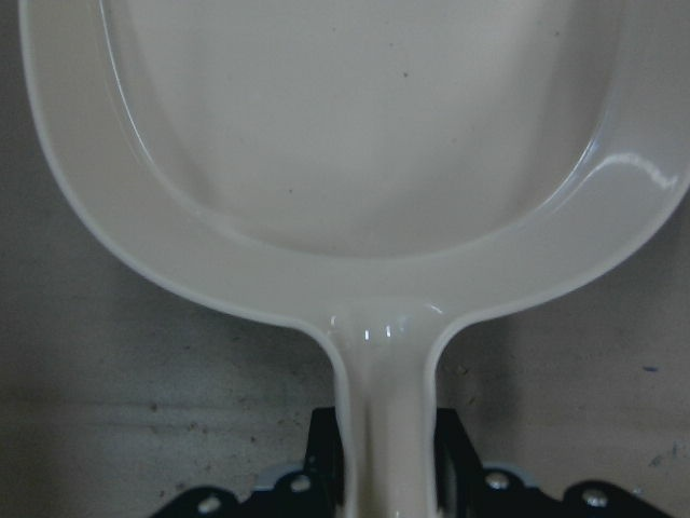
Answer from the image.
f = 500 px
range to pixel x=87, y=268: 0.224 m
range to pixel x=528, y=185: 0.208 m
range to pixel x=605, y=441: 0.228 m
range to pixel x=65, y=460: 0.235 m
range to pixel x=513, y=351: 0.224 m
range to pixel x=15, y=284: 0.225 m
